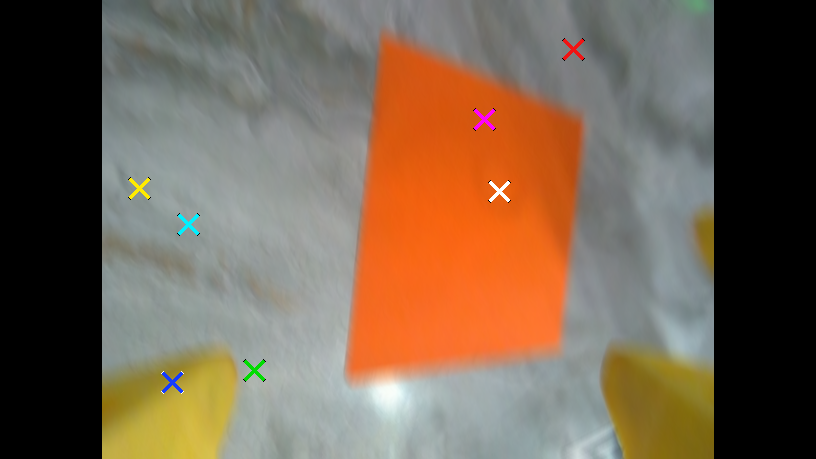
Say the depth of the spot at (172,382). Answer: It's about 7.3 cm away.
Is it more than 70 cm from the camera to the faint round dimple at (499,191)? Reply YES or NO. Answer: NO
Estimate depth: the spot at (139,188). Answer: Depth: 15.3 cm.
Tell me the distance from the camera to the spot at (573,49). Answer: That's 30.0 cm.
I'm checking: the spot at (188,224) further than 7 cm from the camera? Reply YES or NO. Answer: YES
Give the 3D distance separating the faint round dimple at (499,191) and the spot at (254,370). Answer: Estimated: 18.8 cm.
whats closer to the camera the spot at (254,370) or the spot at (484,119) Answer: The spot at (254,370) is in front.
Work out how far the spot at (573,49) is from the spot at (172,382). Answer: About 33.8 cm, straight-line.
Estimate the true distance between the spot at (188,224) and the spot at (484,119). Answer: The distance is about 18.7 cm.
